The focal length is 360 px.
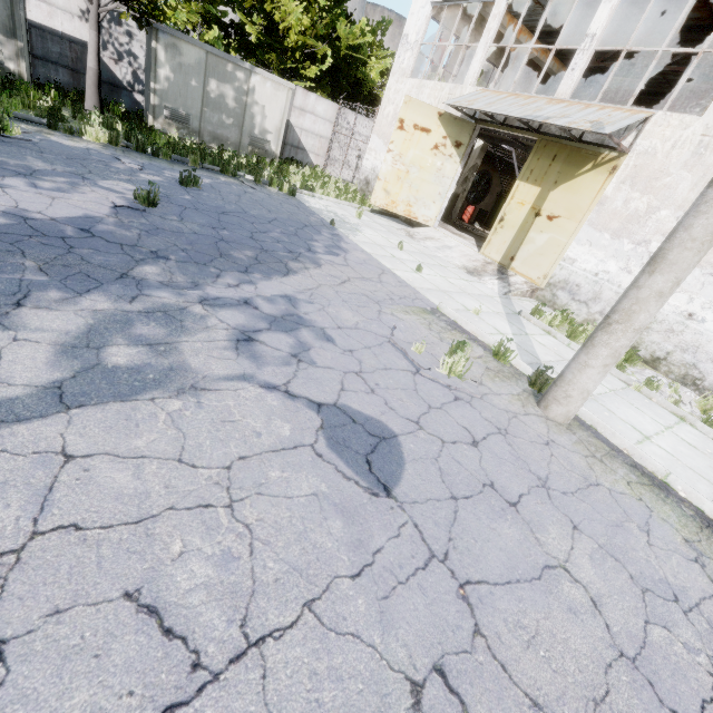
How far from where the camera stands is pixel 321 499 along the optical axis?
8.86 feet

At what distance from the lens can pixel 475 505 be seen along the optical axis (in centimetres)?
317

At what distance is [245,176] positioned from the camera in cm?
1246

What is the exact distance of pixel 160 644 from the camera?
173 centimetres

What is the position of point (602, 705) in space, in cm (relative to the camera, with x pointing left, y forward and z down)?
(-148, 215, 211)

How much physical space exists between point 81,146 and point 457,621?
12.1 m

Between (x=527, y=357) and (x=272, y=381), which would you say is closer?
(x=272, y=381)

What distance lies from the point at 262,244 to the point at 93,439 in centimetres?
549

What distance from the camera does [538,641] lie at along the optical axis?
235cm

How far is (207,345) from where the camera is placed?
12.5 ft

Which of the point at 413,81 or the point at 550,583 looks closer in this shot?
the point at 550,583

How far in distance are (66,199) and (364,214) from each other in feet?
35.2

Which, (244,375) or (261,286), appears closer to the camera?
(244,375)

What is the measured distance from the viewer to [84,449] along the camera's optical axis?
2.41m

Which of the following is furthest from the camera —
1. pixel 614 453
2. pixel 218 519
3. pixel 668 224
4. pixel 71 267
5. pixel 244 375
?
pixel 668 224

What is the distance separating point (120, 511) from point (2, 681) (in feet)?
2.61

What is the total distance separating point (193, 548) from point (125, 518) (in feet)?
1.47

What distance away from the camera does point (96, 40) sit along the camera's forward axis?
1179cm

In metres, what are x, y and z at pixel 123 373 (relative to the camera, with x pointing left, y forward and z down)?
(2.02, 3.09, 0.15)

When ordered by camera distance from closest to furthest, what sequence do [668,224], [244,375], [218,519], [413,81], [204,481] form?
[218,519] < [204,481] < [244,375] < [668,224] < [413,81]

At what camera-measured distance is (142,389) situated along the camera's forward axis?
3.02 m

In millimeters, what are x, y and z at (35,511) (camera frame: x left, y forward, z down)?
(1815, 2014, 878)

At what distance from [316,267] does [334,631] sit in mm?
6117
